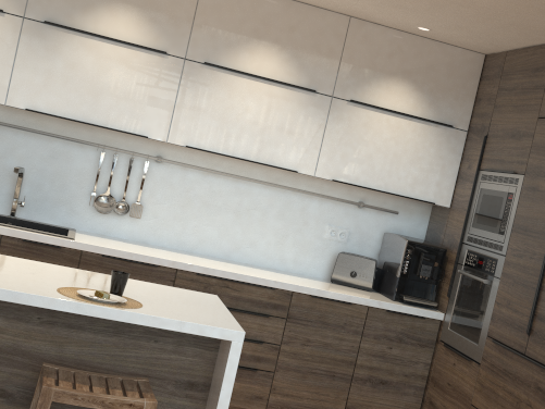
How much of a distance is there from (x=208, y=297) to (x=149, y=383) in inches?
27.8

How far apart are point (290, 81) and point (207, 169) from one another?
730mm

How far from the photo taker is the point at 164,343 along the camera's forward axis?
362 cm

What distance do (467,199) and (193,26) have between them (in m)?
1.83

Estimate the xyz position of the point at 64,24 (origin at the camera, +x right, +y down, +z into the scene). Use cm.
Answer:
(-110, -96, 528)

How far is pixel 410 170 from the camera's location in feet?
18.7

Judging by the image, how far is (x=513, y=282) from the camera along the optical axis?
15.5 ft

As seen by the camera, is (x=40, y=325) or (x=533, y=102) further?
(x=533, y=102)

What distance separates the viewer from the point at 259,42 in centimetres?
547

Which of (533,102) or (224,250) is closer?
(533,102)

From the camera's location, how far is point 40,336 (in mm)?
3540

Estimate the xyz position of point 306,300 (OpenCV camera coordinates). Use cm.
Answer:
(19, 54, 535)

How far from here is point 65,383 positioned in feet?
10.7

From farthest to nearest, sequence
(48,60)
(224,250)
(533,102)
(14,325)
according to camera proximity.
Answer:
(224,250), (48,60), (533,102), (14,325)

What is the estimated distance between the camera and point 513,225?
485 cm

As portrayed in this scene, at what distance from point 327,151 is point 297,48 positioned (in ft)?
2.01

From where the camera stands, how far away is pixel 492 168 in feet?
17.3

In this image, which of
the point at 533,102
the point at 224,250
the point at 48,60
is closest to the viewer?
the point at 533,102

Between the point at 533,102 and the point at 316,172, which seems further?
the point at 316,172

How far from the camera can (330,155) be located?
18.3 feet

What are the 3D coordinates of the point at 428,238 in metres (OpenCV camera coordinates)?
(0.98, 0.22, 6.01)

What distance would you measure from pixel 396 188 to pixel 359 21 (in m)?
1.00

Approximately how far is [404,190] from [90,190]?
1.82m
